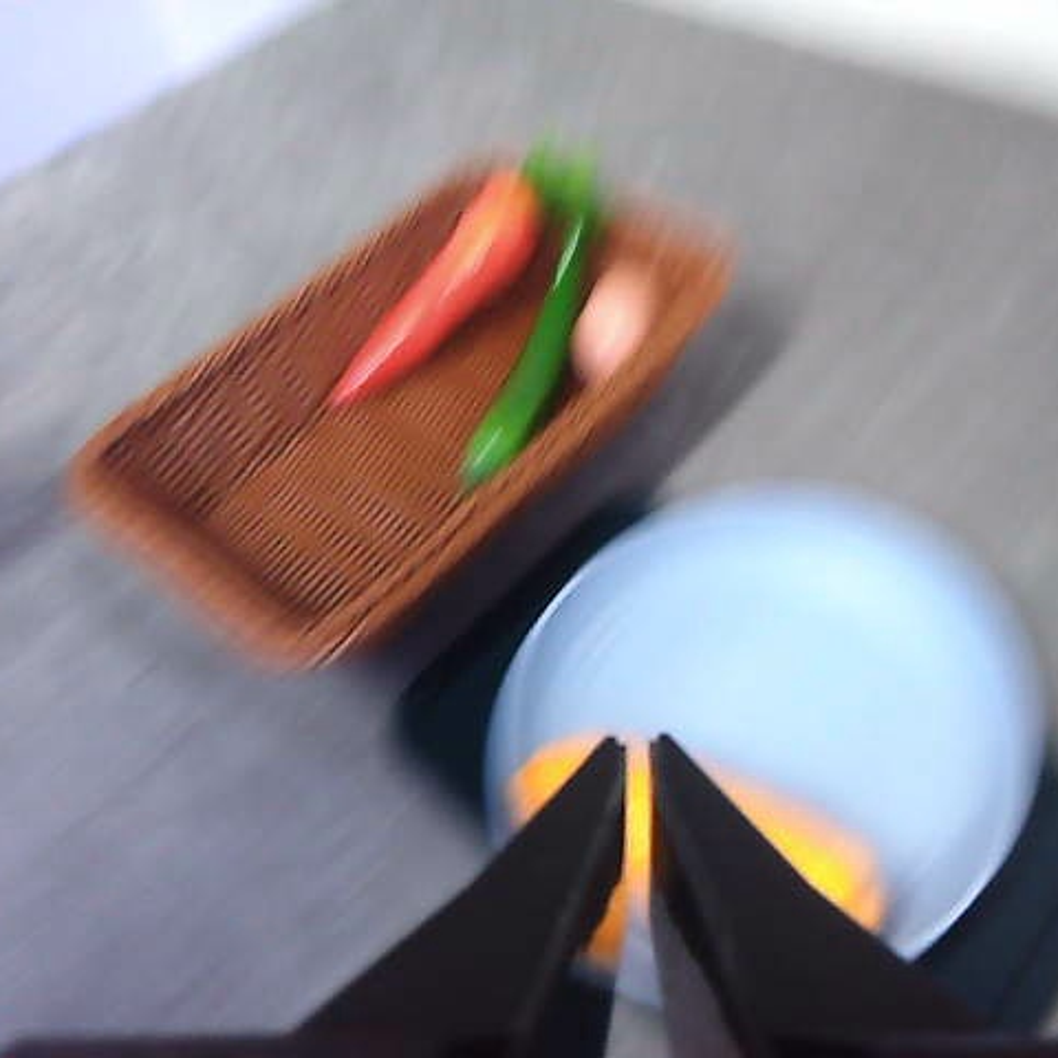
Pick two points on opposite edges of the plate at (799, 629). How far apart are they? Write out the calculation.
Actual span ≈ 19.4 cm
Edges: (535, 626), (1037, 771)
Span in the image = √((1037 − 535)² + (771 − 626)²) = 523 px
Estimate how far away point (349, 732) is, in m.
0.423
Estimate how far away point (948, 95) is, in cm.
67.3
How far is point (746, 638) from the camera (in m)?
0.423
